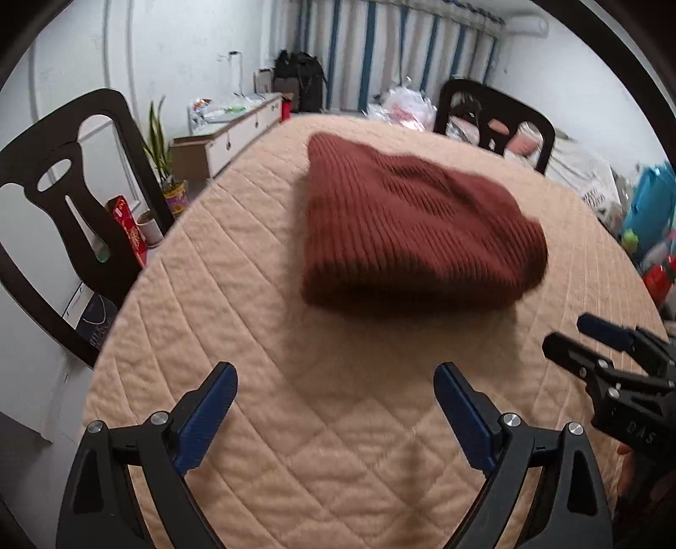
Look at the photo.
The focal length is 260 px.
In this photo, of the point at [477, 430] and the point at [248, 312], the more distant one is the point at [248, 312].
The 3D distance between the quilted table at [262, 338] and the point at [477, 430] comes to 116 millimeters.
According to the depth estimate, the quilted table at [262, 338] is 141 millimeters from the camera.
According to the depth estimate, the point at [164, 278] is 159 millimeters from the camera.
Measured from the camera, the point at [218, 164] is 1426 millimeters away.
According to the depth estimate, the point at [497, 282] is 128 millimeters from the camera.
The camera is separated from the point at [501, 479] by 42 millimeters.
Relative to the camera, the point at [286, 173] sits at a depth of 264 millimeters.
